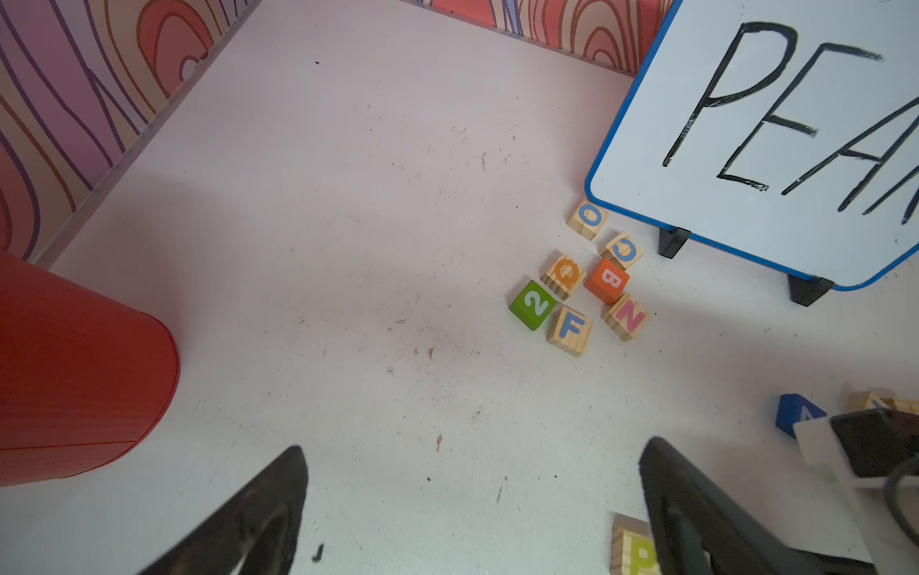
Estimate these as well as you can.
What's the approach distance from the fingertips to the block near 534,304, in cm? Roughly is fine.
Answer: 18 cm
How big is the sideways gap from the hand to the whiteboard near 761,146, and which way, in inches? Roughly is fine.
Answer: 10 in to the right
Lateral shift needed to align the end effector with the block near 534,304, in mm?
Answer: 64 mm to the right
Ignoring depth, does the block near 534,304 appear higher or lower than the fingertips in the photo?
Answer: Higher
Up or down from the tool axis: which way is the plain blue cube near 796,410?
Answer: Down
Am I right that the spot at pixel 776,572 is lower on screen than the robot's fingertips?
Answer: Yes
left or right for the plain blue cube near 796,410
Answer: Right
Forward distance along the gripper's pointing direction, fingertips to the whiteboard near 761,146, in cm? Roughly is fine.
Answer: 23 cm
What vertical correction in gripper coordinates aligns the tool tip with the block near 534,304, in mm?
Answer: 55 mm down
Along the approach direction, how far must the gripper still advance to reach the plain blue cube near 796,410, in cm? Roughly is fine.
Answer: 14 cm
